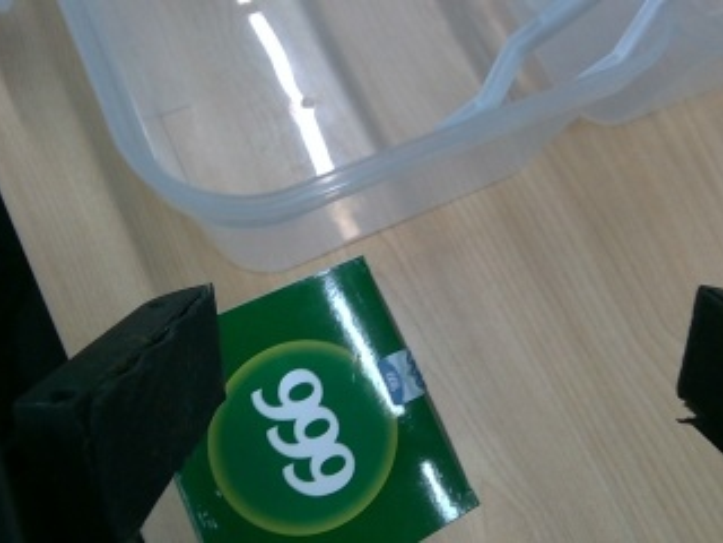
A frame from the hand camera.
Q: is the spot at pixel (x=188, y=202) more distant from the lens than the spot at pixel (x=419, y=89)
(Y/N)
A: N
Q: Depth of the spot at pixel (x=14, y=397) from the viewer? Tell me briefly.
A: About 29.0 cm from the camera.
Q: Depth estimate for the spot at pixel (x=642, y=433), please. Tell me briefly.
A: The spot at pixel (x=642, y=433) sits about 23.3 cm away.
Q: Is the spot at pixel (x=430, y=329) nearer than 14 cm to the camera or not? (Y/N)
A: N
